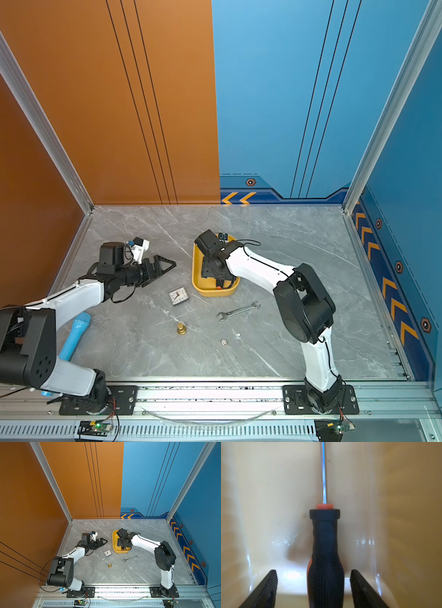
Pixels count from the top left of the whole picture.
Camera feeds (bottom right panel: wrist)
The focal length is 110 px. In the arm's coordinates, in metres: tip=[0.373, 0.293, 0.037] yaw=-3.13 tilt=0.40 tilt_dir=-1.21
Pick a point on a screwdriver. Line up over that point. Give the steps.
Screwdriver: at (324, 539)
Going straight down, the gripper lands at: (315, 576)
Offset right in the image ≈ 0.008 m
Offset up in the image ≈ 0.031 m
Image right, in the arm's axes = (cos(yaw), sin(yaw)) = (cos(-3.13), sin(-3.13)) = (-1.000, -0.012)
Image up, in the arm's axes = (-sin(yaw), cos(yaw)) = (0.012, -1.000)
Move = offset right × image right + offset up × image up = 0.008 × (-1.000, -0.012) + 0.031 × (0.012, -1.000) = (-0.008, -0.031) m
New position = tip + move = (0.373, 0.293) + (-0.008, -0.031) = (0.365, 0.262) m
Distance to move = √((-0.008)² + (-0.031)²) = 0.032 m
Lined up already (within 0.02 m)? 0.032 ≥ 0.02, so no
